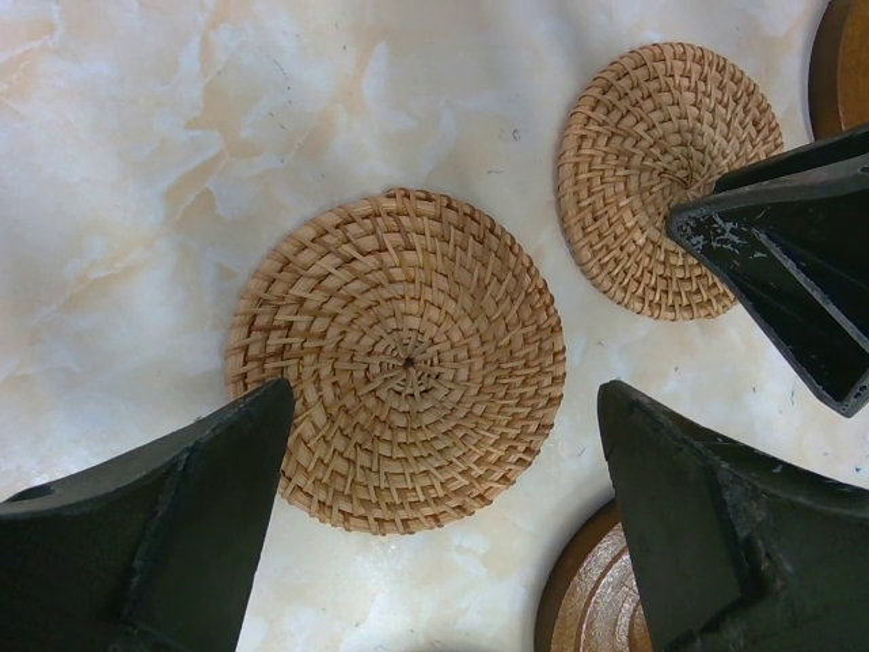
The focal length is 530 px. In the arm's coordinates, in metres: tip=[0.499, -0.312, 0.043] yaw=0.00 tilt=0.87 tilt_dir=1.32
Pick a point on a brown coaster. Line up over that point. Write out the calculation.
Brown coaster: at (839, 53)
Where the gripper would land: (429, 386)
Error right in the picture ≈ 0.159 m
Error up in the picture ≈ 0.118 m
Picture right, in the arm's axes = (cos(yaw), sin(yaw)) = (cos(0.00), sin(0.00)) = (1.000, 0.000)
Picture up, in the arm's axes = (-sin(yaw), cos(yaw)) = (0.000, 1.000)
Move = error right × picture right + error up × picture up = 0.159 × (1.000, 0.000) + 0.118 × (0.000, 1.000) = (0.159, 0.118) m
Target = tip + move = (0.499, -0.312) + (0.159, 0.118) = (0.658, -0.194) m
Length of the move = √(0.159² + 0.118²) = 0.198 m
Already lined up (within 0.02 m)? 0.198 ≥ 0.02, so no
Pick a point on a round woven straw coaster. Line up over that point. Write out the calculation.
Round woven straw coaster: at (405, 315)
Where the gripper would land: (429, 386)
Error right in the picture ≈ -0.007 m
Error up in the picture ≈ 0.022 m
Picture right, in the arm's axes = (cos(yaw), sin(yaw)) = (cos(0.00), sin(0.00)) = (1.000, 0.000)
Picture up, in the arm's axes = (-sin(yaw), cos(yaw)) = (0.000, 1.000)
Move = error right × picture right + error up × picture up = -0.007 × (1.000, 0.000) + 0.022 × (0.000, 1.000) = (-0.007, 0.022) m
Target = tip + move = (0.499, -0.312) + (-0.007, 0.022) = (0.492, -0.290) m
Length of the move = √((-0.007)² + 0.022²) = 0.023 m
Already lined up (within 0.02 m)? 0.023 ≥ 0.02, so no
